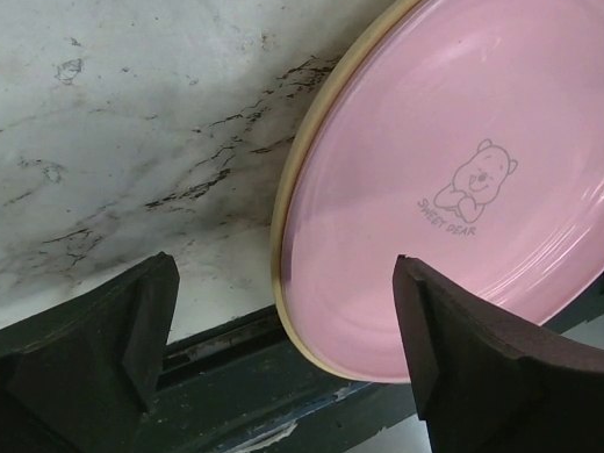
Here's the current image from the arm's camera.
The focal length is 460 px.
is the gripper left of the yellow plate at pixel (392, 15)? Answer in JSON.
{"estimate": true}
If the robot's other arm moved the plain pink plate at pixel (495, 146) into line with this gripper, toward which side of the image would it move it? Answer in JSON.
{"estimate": "left"}
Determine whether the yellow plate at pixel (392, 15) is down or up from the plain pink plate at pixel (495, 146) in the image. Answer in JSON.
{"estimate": "up"}
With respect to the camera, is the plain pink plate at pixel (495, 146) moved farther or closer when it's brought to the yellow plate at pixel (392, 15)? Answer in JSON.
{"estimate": "closer"}
